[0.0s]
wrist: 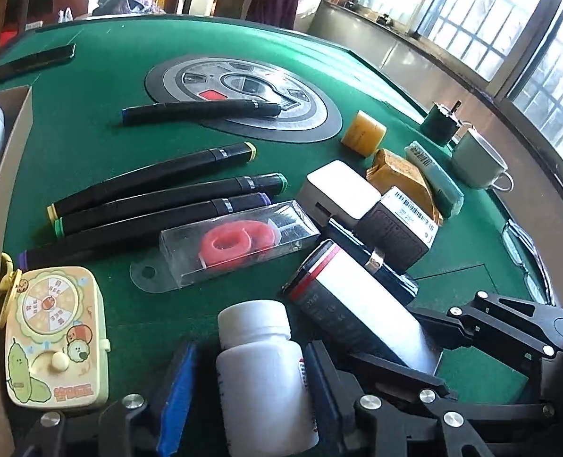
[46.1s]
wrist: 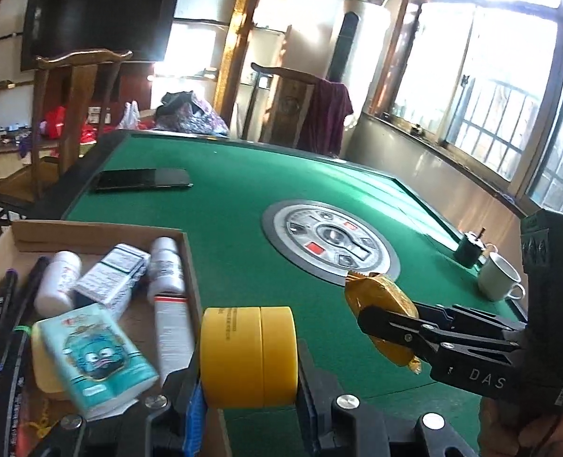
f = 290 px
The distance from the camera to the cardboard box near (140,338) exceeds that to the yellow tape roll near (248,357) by 120 mm.
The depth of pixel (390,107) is 2063 mm.
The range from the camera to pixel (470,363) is 111 mm.
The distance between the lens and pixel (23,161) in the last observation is 1456 mm.
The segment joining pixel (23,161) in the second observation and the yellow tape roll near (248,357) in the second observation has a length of 2367 mm.
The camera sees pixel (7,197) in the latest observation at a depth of 717 mm.
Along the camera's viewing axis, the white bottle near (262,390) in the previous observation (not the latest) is 88 mm out.
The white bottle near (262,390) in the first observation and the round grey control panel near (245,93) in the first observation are 293 mm apart.
